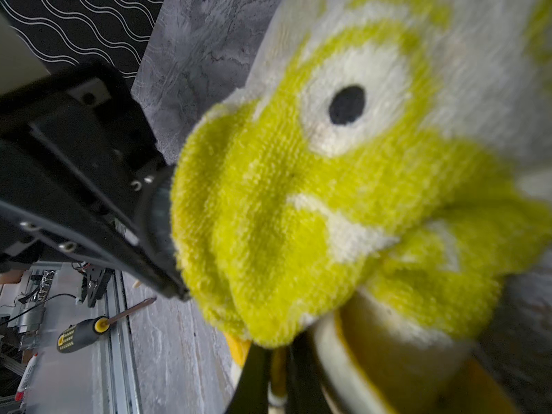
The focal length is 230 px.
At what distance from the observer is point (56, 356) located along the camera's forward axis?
0.411 meters

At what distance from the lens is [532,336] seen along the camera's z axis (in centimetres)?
6.0

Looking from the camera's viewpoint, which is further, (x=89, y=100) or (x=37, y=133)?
(x=89, y=100)

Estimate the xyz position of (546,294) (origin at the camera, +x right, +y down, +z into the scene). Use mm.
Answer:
(71, 21, 60)

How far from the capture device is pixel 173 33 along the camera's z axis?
1.093 ft

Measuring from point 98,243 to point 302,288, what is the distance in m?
0.079

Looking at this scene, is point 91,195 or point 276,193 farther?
point 91,195

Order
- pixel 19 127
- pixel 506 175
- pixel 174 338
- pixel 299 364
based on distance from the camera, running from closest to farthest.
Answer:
pixel 506 175
pixel 299 364
pixel 19 127
pixel 174 338

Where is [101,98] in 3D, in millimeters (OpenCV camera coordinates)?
(-90, -52, 120)

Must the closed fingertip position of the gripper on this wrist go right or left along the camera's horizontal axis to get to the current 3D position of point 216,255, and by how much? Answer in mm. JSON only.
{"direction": "left", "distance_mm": 20}

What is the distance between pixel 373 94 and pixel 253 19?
0.184m

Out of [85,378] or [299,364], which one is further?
[85,378]

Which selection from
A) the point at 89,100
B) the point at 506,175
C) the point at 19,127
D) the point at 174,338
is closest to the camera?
the point at 506,175

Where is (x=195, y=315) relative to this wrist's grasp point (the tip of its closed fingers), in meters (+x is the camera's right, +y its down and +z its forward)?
(-0.057, 0.021, 0.067)

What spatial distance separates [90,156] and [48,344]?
1.966 feet

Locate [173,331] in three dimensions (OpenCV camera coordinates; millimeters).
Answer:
(-77, 87, 178)

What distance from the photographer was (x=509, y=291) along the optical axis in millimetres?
65

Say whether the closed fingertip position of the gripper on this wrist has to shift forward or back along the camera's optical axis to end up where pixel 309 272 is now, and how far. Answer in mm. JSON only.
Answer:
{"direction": "back", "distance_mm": 36}

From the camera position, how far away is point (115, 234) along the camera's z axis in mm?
90

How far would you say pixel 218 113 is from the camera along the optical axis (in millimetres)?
79

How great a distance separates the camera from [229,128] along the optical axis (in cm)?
7.7

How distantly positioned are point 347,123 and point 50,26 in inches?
26.74

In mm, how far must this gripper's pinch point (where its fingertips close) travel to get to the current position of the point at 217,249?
48

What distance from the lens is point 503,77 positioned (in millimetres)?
45

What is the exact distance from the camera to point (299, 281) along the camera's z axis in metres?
0.061

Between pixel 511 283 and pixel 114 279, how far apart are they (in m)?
0.360
